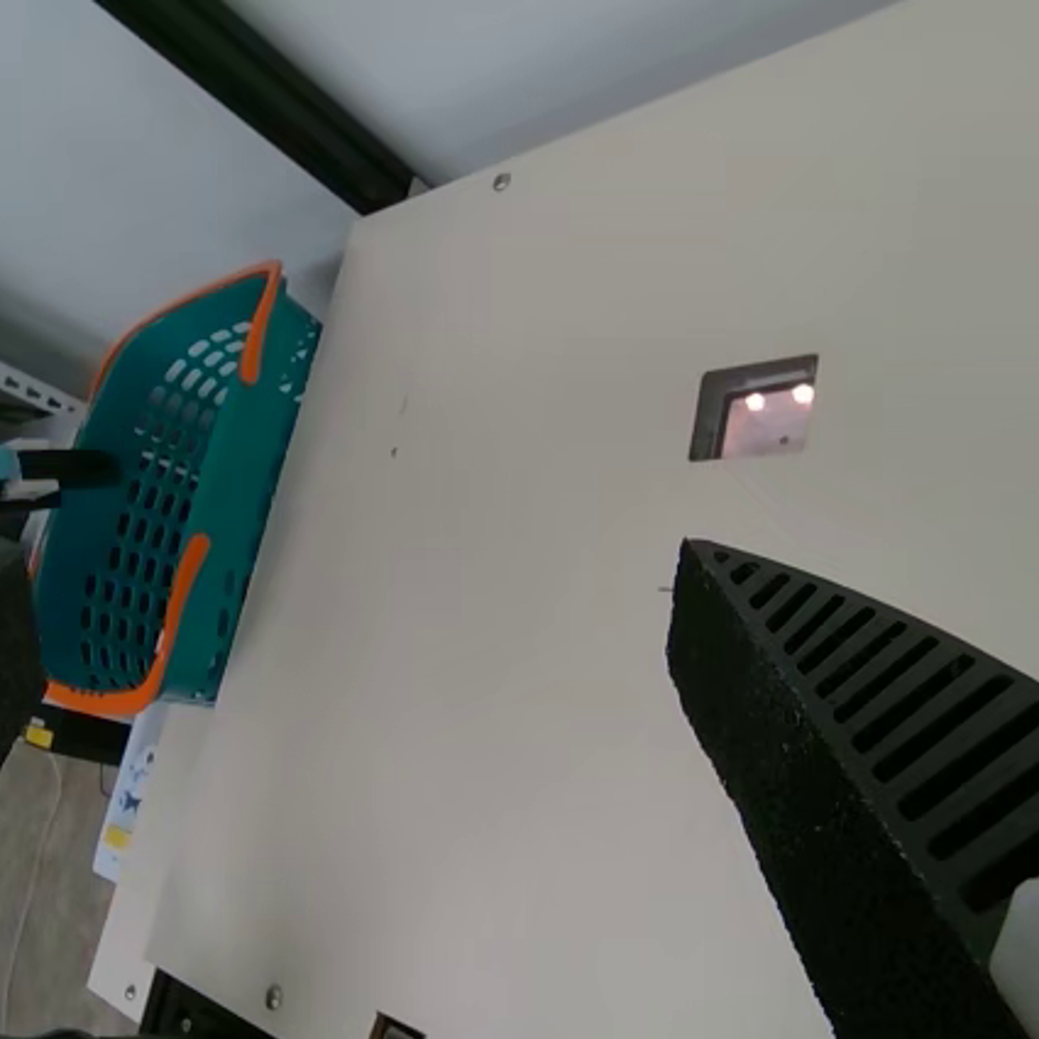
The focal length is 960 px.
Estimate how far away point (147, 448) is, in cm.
94.4
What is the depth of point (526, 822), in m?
0.493
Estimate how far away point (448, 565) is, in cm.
59.4
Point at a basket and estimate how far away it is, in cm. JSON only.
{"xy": [255, 490], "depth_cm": 74.4}
